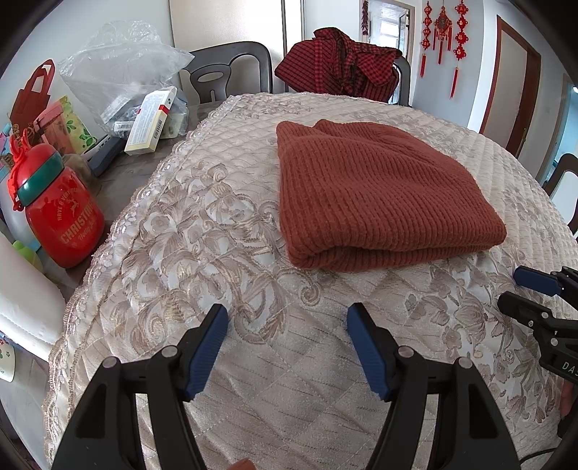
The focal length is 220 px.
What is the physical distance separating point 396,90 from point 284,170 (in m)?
0.807

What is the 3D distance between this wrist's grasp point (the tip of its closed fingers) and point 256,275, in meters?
0.027

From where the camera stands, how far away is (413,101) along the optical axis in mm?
2375

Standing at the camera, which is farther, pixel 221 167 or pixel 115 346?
pixel 221 167

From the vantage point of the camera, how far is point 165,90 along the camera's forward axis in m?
0.280

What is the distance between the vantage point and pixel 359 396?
0.090 metres

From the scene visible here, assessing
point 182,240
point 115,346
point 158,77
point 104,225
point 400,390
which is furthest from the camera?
point 158,77

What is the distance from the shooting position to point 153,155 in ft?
0.938

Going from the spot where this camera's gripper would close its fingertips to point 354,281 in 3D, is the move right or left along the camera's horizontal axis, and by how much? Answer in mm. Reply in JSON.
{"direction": "right", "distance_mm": 44}

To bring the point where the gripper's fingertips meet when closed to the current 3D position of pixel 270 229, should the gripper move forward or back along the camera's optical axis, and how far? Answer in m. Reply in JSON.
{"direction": "forward", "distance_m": 0.033}

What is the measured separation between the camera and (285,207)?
0.413 feet

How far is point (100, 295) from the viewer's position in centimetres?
12.6

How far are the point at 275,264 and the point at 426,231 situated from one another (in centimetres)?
9.9

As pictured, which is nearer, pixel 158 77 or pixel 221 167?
pixel 221 167

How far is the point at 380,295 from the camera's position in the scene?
12.7 centimetres

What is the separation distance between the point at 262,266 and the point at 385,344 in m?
0.090

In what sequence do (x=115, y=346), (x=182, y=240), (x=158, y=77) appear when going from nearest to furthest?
1. (x=115, y=346)
2. (x=182, y=240)
3. (x=158, y=77)

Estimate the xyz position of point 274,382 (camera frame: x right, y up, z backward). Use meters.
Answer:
(-0.006, -0.067, -0.098)

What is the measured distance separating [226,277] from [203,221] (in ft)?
0.196

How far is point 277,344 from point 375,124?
24.7 centimetres

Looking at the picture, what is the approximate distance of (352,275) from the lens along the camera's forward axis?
5.39 inches

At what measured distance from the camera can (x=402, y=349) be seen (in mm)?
73

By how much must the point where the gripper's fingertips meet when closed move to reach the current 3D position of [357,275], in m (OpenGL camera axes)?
(0.046, 0.018, -0.006)

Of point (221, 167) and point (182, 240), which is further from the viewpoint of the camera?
point (221, 167)

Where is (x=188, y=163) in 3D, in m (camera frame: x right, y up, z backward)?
(-0.116, 0.103, -0.236)

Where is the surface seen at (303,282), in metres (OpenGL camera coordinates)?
(0.011, -0.020, -0.135)

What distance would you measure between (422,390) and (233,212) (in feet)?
0.558
